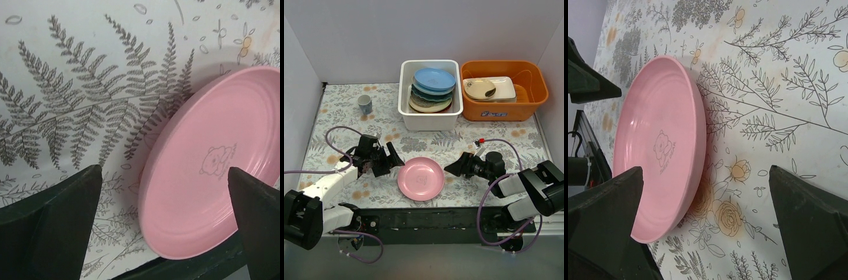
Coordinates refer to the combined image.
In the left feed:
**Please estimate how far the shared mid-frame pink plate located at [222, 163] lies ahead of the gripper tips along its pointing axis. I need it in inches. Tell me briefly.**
It's 2.6 inches.

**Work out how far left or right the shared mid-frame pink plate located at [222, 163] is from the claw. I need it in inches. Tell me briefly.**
Approximately 2.3 inches to the right.

